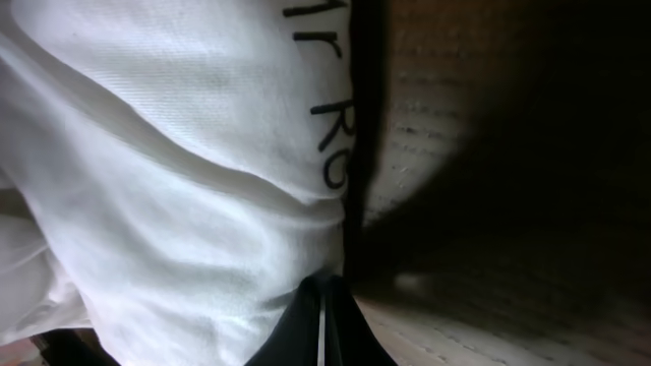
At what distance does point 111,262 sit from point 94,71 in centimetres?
5.8

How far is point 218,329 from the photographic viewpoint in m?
0.093

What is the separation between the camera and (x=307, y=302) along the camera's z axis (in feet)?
0.247

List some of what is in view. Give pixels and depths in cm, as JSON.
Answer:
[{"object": "black lettering", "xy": [333, 131], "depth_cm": 6.1}]

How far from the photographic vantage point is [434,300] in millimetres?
82

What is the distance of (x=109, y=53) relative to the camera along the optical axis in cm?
6.4

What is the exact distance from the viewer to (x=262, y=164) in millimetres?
64

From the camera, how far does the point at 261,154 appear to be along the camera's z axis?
0.063 m

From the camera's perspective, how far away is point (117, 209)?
0.090 m

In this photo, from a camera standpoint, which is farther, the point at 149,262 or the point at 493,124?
the point at 149,262

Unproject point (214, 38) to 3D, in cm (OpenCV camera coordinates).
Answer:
(-1.8, -2.4, 5.4)

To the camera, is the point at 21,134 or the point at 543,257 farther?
the point at 21,134

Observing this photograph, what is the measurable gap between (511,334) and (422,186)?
0.040m

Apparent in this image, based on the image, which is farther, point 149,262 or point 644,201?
point 149,262

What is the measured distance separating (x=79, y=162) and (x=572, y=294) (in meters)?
0.124

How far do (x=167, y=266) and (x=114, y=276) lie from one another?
24 millimetres

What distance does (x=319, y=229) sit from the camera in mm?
71

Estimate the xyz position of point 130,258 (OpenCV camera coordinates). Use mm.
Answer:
(-55, 22, 94)
